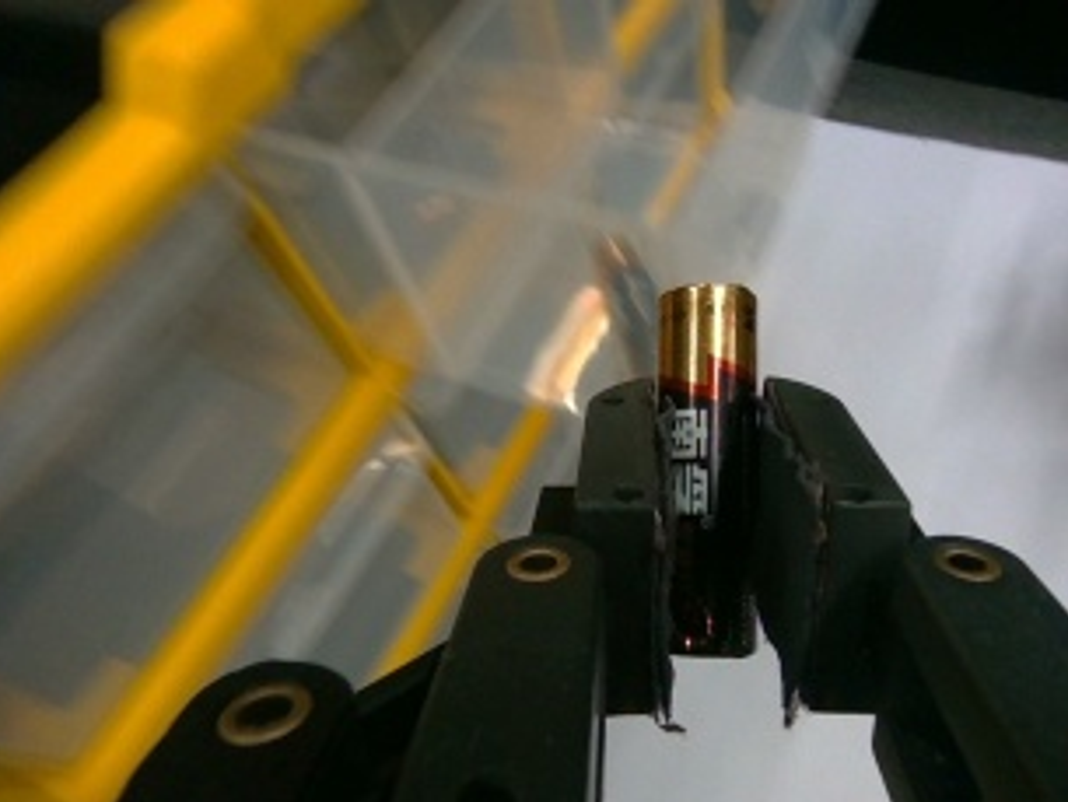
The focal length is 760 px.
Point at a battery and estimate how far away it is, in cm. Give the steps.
Pixel: (705, 313)
Edge pixels: (707, 285), (707, 653)
Span in the image = 653 - 285 = 368 px
Real span ≈ 4.4 cm
Depth = focal length * real span / span in the image = 760 * 4.4 / 368 = 9.1 cm
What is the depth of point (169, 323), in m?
0.15
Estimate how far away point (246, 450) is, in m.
0.18
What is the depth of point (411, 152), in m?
0.16
